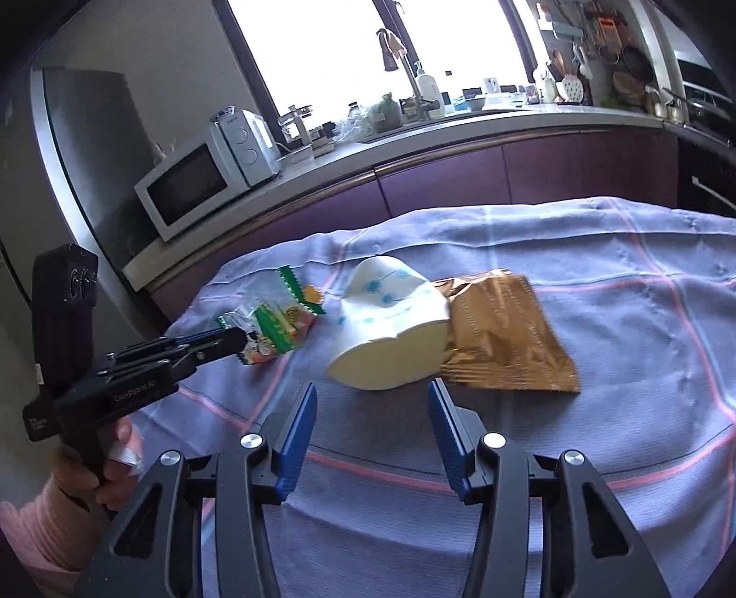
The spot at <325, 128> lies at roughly 96.7 cm from the camera.
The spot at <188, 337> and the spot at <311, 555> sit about 16.2 cm from each other.
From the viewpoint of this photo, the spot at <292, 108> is 83.0 cm away.
